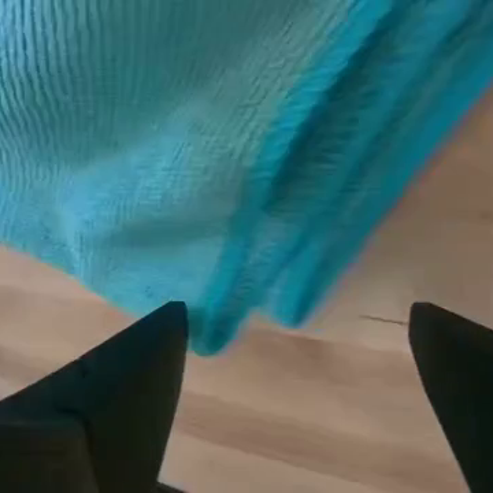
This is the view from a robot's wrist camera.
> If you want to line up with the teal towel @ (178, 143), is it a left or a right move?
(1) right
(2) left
(2) left
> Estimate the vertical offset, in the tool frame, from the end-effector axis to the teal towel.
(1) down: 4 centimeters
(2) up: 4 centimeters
(2) up: 4 centimeters
